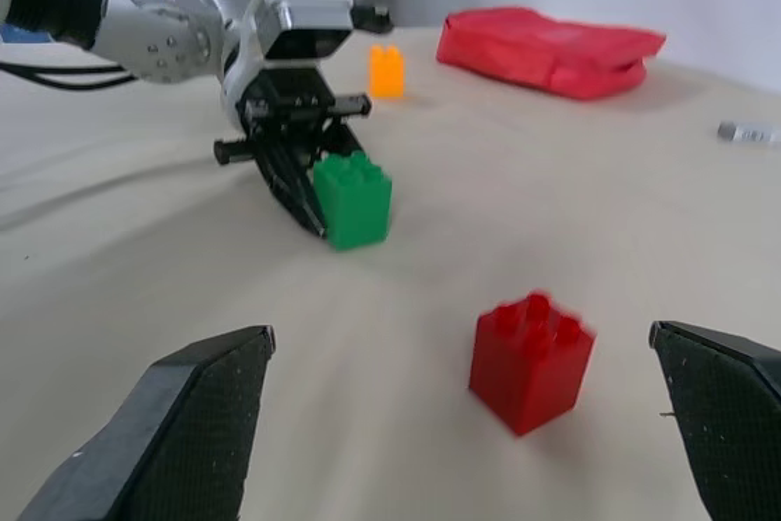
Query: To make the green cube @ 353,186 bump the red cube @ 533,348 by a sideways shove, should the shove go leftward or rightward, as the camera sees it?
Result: rightward
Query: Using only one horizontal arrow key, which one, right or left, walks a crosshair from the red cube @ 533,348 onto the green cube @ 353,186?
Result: left
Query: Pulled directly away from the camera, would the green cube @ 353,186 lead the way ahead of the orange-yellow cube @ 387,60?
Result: no
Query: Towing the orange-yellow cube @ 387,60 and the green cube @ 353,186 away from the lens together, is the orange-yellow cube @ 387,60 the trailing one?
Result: no
